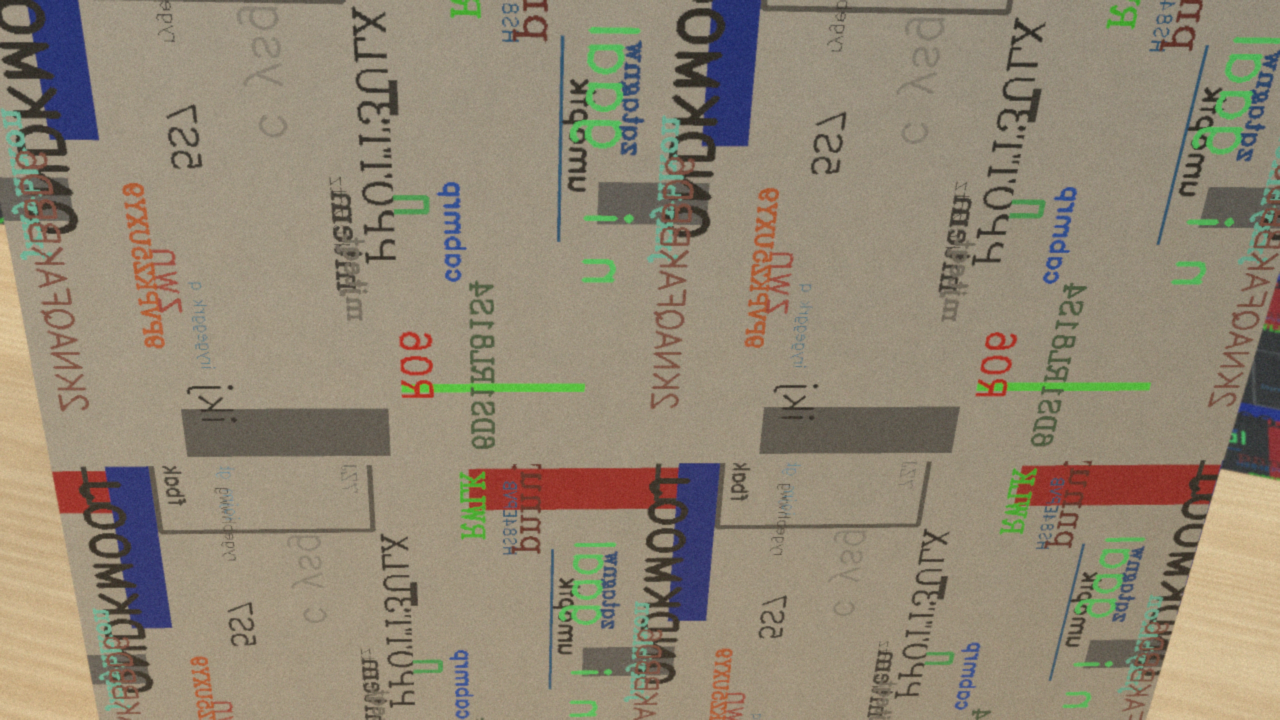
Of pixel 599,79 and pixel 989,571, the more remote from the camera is pixel 989,571.
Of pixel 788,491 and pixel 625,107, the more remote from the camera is pixel 788,491.
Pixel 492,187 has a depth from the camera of 8.2 inches.
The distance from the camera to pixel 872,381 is 9.0 inches.
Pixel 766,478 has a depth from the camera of 9.3 inches.
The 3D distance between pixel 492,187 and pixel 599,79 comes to 0.8 inches.
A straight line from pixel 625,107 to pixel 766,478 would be 2.4 inches long.
